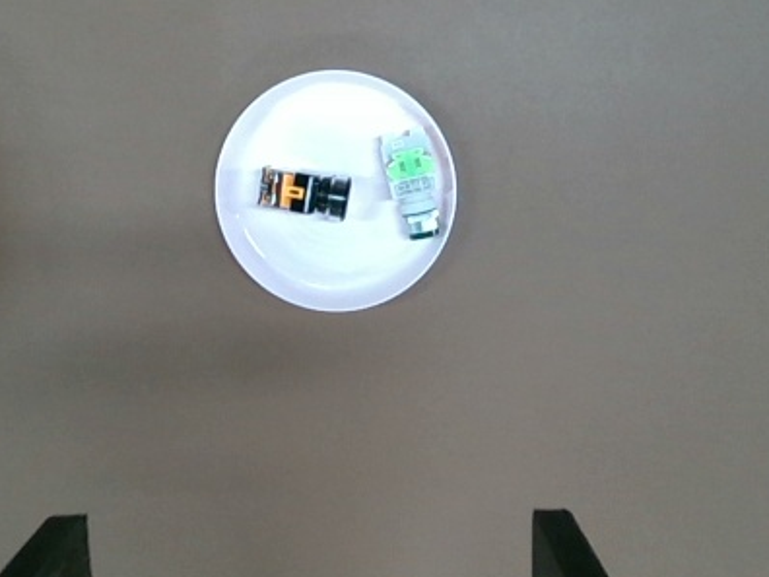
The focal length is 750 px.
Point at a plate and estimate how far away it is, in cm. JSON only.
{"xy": [323, 121], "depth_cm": 57.9}
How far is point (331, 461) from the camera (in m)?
0.63
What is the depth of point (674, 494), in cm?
62.2
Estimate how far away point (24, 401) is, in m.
0.63
